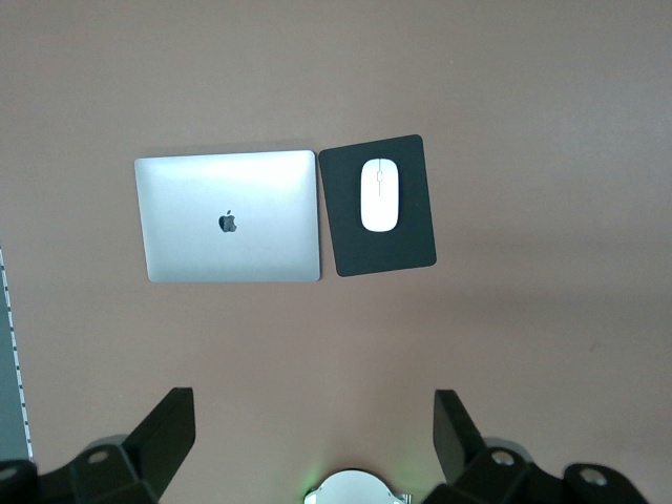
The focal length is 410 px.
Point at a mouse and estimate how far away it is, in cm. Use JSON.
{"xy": [379, 196], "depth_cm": 63.5}
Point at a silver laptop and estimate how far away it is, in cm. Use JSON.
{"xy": [227, 217], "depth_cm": 67.3}
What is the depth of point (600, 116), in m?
0.596
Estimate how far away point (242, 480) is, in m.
0.775
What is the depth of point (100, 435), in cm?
78.7
